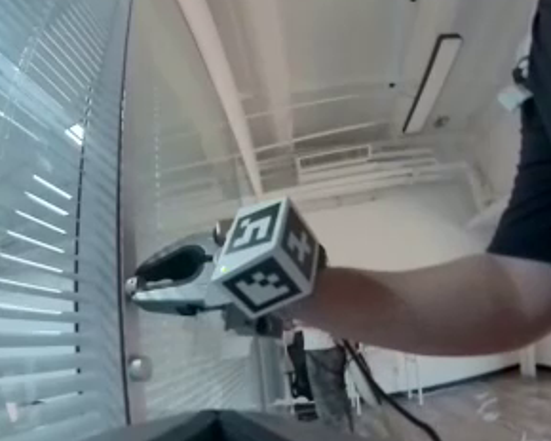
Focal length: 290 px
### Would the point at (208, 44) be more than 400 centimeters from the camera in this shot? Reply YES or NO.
NO

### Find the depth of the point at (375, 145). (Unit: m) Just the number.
3.529

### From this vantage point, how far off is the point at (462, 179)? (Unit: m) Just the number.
3.628

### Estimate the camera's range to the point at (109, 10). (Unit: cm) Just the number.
42.7

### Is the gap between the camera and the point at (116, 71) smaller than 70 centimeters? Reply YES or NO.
YES

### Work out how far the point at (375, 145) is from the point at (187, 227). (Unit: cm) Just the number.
336.7

